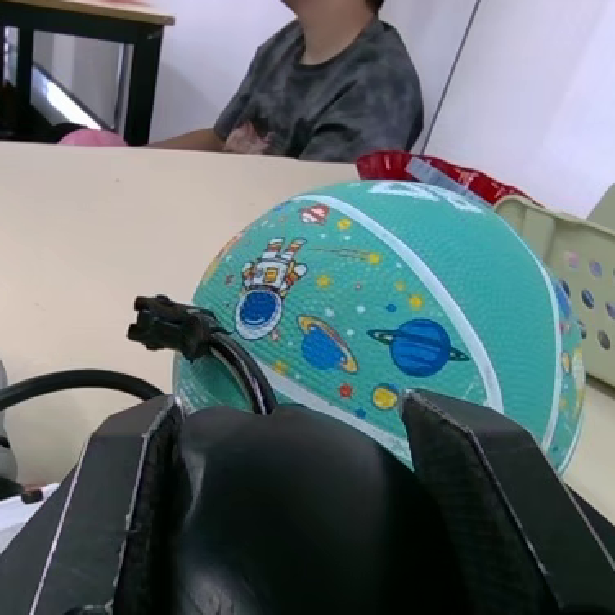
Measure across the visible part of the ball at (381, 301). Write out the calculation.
Actual size ~ 14.7 cm
Edge pixels: (243, 232), (581, 401)
Size in pixels = sqrt((581 - 243)**2 + (401 - 232)**2) = 378 px
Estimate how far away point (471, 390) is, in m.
0.210
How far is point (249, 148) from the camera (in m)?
1.251
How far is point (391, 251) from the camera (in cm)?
22.6
